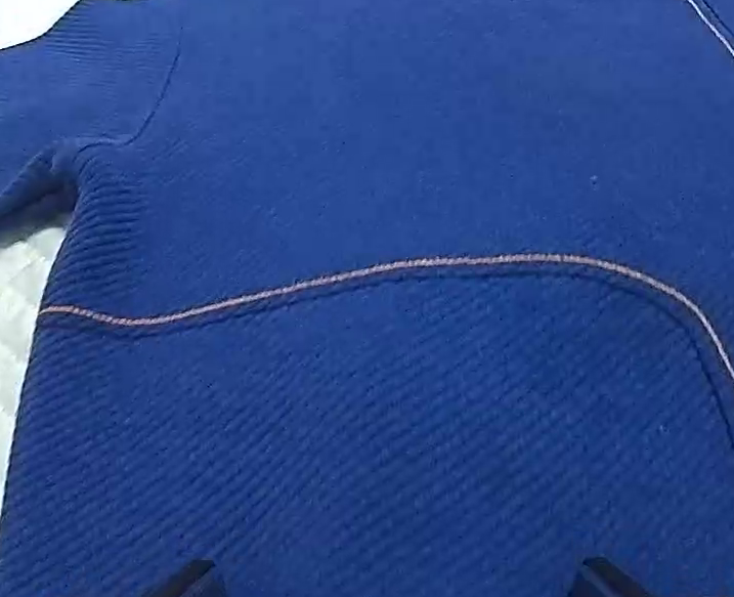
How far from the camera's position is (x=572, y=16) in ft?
0.943

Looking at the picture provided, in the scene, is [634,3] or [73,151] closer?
[73,151]

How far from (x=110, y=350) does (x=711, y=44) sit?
0.797 feet

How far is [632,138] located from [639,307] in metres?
0.072

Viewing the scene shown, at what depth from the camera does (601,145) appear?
0.232 metres

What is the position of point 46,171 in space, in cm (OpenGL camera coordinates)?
(-11.1, 4.6, -24.8)

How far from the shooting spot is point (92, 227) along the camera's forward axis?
0.231 meters

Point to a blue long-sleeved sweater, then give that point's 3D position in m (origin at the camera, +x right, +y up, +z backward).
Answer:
(411, 137), at (0.014, 0.053, -0.246)

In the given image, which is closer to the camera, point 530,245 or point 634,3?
point 530,245

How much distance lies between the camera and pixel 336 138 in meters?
0.252

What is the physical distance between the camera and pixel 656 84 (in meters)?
0.251

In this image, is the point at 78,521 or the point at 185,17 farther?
the point at 185,17

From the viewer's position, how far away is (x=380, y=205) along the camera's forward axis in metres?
0.226

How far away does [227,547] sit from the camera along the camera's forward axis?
0.519 feet

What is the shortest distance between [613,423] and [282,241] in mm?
108

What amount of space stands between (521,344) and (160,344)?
9.6 centimetres

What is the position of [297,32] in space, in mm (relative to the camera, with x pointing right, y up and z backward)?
(-30, 112, -307)

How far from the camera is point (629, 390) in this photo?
0.171 m
